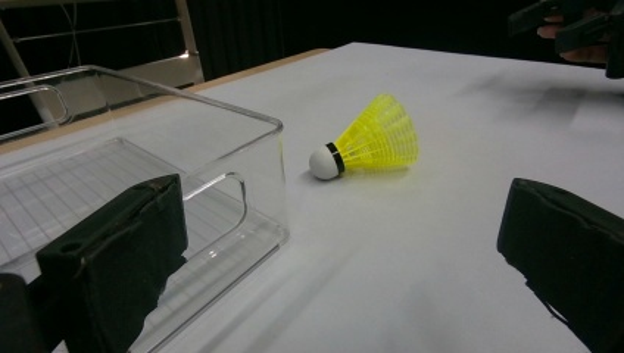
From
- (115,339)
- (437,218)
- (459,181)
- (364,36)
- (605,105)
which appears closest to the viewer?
(115,339)

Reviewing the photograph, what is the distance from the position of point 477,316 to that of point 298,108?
305 millimetres

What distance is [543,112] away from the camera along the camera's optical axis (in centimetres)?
36.5

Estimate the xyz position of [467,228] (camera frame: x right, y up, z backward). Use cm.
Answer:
(10.3, -3.5, -21.2)

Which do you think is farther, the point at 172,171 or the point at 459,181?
the point at 172,171

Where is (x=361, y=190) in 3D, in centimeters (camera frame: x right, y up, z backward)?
(3.8, -1.1, -25.1)

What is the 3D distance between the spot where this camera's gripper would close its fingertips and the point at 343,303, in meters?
0.081

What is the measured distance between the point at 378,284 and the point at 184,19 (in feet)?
5.053

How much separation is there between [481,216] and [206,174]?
18.7 cm

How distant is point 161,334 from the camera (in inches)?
5.94

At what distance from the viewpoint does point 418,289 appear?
0.174 meters

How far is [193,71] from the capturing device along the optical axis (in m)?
1.577

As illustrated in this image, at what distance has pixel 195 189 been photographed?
134 mm

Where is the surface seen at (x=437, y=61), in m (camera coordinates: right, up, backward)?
(0.223, 0.206, -0.564)

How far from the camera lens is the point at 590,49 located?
0.361 m

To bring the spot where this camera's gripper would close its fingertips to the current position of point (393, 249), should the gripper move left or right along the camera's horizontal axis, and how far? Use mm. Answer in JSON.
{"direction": "right", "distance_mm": 41}

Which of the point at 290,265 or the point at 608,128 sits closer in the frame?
the point at 290,265

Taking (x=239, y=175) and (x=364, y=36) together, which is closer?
(x=239, y=175)

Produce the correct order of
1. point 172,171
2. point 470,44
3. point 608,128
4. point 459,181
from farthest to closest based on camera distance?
point 470,44
point 608,128
point 172,171
point 459,181

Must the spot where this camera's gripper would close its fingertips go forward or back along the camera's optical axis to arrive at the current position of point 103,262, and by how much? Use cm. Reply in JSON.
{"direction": "back", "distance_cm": 5.6}

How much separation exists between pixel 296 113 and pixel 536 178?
25.1cm

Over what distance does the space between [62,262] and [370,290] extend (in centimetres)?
15.0

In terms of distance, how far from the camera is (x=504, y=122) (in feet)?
1.134

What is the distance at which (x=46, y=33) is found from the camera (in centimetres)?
111.1

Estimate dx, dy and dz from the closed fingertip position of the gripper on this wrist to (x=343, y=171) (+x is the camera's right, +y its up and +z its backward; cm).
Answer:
(1.6, 1.2, -14.8)

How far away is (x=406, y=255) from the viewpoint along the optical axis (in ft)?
0.638

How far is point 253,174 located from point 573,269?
0.127m
